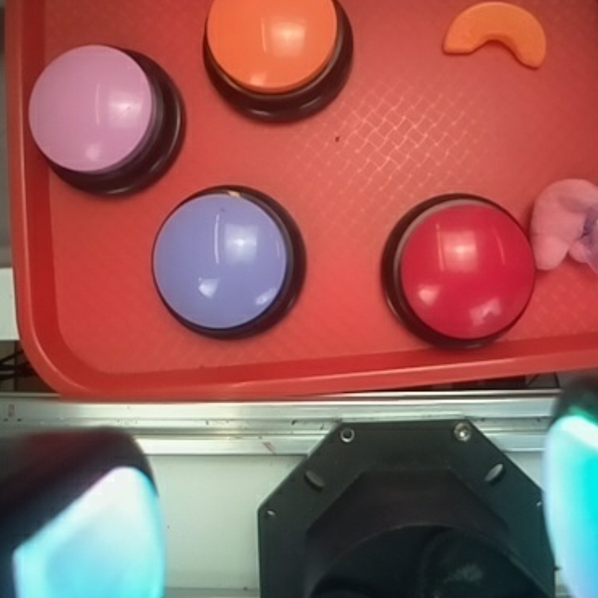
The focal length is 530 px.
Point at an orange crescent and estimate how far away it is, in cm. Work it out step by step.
Location: (497, 33)
Edge pixels: (451, 23), (545, 40)
Apparent span = √((545 - 451)² + (40 - 23)²) = 96 px
Real span ≈ 5.8 cm
Depth = focal length × real span / apparent span = 530 × 5.8 / 96 = 32.0 cm
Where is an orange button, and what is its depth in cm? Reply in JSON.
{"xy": [273, 29], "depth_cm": 29.2}
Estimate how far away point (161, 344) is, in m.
0.31
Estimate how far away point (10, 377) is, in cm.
31.6
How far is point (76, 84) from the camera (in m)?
0.29
